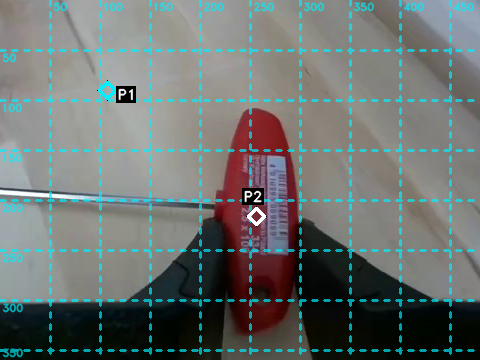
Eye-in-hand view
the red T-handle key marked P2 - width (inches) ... 0.8
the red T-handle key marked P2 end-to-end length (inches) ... 2.6
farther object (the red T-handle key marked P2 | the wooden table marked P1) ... wooden table
